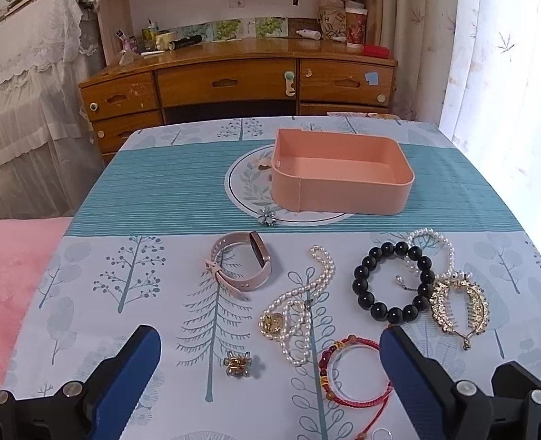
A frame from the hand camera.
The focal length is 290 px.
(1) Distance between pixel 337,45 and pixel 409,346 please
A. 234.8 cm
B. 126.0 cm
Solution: B. 126.0 cm
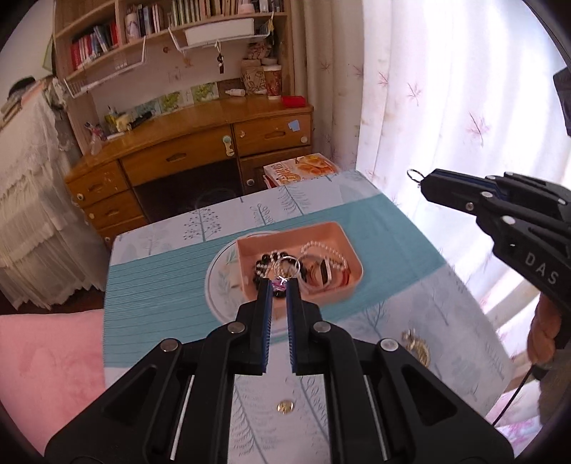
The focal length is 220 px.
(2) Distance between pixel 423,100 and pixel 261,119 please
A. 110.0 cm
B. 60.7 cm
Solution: B. 60.7 cm
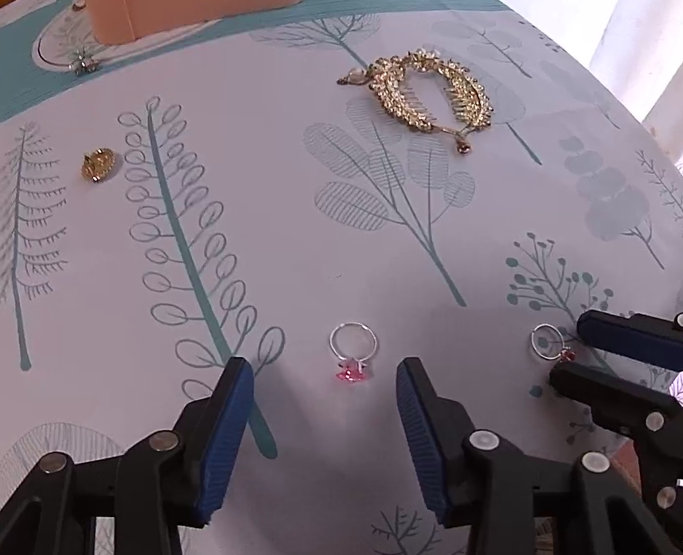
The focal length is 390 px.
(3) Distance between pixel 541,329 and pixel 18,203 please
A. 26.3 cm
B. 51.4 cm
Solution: A. 26.3 cm
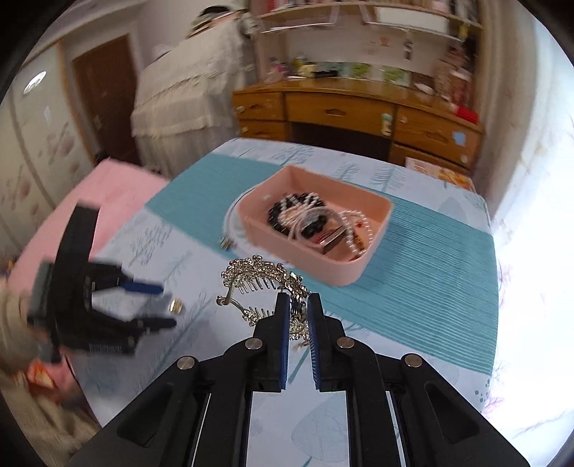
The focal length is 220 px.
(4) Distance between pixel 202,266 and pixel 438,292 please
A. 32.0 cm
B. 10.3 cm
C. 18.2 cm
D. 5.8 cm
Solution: A. 32.0 cm
